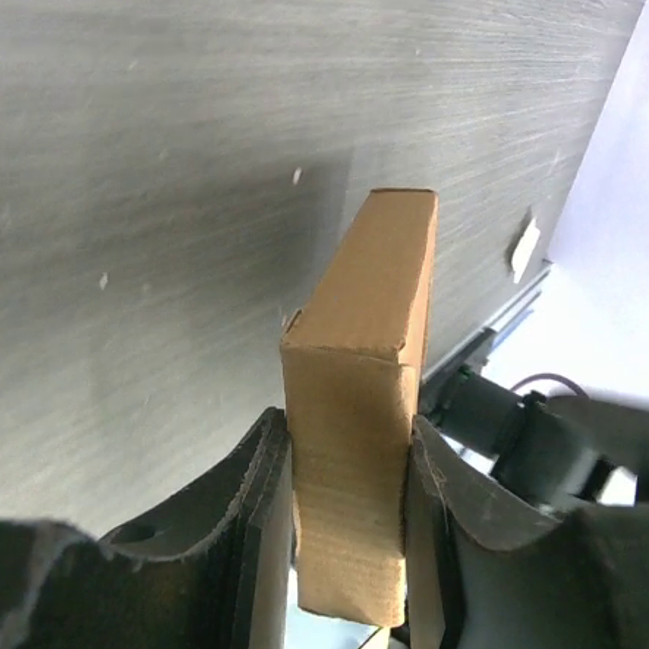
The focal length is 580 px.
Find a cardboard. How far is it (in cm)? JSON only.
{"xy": [352, 349], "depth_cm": 11.4}
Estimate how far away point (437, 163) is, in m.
0.301
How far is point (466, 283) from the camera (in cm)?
45.1
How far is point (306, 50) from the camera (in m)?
0.177
